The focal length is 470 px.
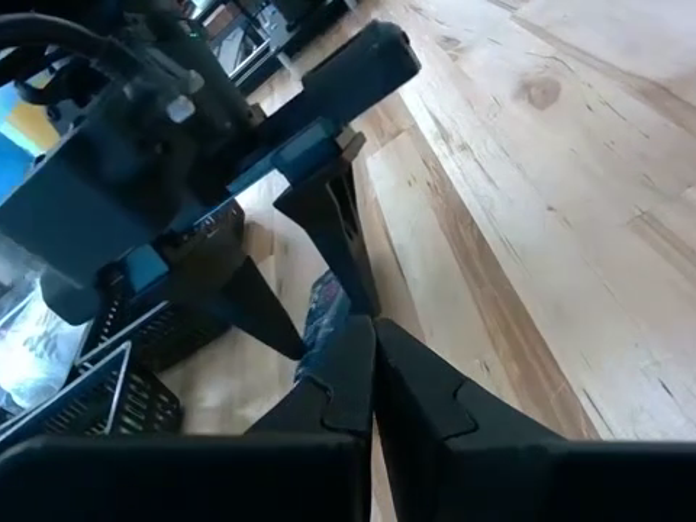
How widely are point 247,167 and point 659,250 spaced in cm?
15.4

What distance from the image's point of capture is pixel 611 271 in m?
0.179

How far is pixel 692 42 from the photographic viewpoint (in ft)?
0.716

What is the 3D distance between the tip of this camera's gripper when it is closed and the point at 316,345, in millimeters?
125

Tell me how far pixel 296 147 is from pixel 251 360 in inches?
6.21

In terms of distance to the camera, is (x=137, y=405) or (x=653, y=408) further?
(x=137, y=405)

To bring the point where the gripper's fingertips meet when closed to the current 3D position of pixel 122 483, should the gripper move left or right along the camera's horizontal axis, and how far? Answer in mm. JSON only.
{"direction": "left", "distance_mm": 22}

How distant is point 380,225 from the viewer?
0.285m

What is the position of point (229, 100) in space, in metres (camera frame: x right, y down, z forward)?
(-0.046, -0.062, 0.179)

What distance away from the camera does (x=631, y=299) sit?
0.551 ft

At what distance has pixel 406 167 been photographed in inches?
11.96

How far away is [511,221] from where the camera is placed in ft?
0.733

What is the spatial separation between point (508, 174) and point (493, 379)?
0.363 feet

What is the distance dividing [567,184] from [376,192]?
124 millimetres

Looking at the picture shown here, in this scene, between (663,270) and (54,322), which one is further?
(54,322)

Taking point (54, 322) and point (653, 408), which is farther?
point (54, 322)

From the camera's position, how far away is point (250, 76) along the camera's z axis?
2.094ft

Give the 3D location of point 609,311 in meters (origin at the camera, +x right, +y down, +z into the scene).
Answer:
(0.093, 0.018, 0.170)

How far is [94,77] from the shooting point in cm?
15.9

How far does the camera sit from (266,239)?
0.366 meters

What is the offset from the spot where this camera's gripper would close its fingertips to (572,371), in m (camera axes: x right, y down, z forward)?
(0.073, 0.019, 0.056)

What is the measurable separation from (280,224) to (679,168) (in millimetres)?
256

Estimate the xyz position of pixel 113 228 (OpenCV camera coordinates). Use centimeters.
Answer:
(-6.7, -0.9, 13.2)

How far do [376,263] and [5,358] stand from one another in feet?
0.971

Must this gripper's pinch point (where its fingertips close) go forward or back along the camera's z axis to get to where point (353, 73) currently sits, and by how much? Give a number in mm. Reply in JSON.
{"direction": "forward", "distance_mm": 41}

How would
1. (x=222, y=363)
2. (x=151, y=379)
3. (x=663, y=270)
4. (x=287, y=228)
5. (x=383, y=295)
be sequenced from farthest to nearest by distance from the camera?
1. (x=287, y=228)
2. (x=222, y=363)
3. (x=151, y=379)
4. (x=383, y=295)
5. (x=663, y=270)

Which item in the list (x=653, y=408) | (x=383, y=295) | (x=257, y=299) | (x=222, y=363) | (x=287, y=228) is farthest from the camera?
(x=287, y=228)
